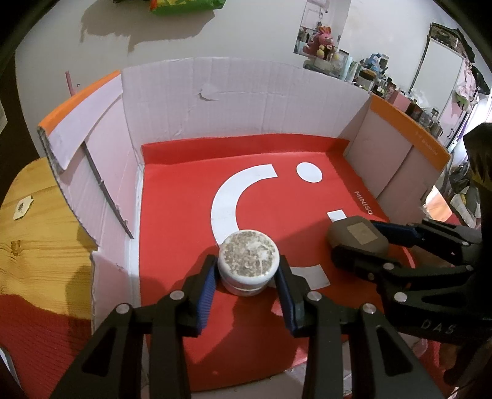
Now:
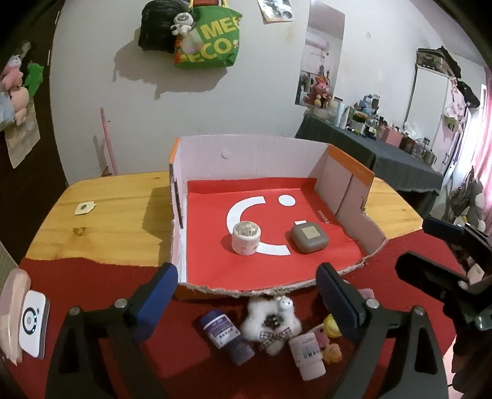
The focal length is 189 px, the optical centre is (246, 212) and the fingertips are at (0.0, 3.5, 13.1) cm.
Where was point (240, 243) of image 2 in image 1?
[236, 285]
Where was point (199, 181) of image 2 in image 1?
[164, 143]
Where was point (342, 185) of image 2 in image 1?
[392, 159]
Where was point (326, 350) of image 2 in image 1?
out of view
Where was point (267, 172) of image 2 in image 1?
[280, 126]
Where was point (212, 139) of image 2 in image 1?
[188, 66]
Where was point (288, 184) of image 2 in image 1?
[309, 145]
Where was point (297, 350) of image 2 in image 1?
out of view
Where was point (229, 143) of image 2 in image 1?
[219, 74]
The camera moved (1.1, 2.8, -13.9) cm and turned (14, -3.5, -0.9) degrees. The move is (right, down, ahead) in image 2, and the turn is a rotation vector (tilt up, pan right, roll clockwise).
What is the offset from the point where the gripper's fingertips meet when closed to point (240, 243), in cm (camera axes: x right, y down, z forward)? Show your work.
Match in image 1: (236, 285)
Lens distortion: small
Without the rotation = (236, 285) rotated by (-14, 3.5, 0.9) degrees = (245, 345)
Shift in y = 345 − 243 = 102 px
Pixels from centre = 345 − 212 = 133 px
Depth = (focal length × move down − pixels from centre × move ahead) / shift = (189 × 2.8 − 133 × (-13.9)) / 102 = (529.2 − (-1848.7)) / 102 = 2377.9 / 102 = 23.3 cm
Right of the camera = (x − centre x) × depth / focal length = (240 − 246) × 23.3 / 189 = -0.7 cm
Down from the camera = (y − centre y) × depth / focal length = (243 − 212) × 23.3 / 189 = 3.8 cm
From the fingertips = (right, down, depth) − fingertips = (-0.7, 3.8, 23.3) − (0.0, 3.5, 13.1) = (-0.7, 0.3, 10.2) cm
Between the fingers? no
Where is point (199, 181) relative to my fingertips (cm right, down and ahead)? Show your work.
Match in image 1: (164, 143)
Lens distortion: too large to triangulate
Depth ≈ 31.8 cm
Right of the camera ≈ -8.1 cm
Down from the camera ≈ -5.4 cm
From the fingertips = (right, down, depth) − fingertips = (-8.1, -5.4, 31.8) − (0.0, 3.5, 13.1) = (-8.1, -8.9, 18.7) cm
Between the fingers? no
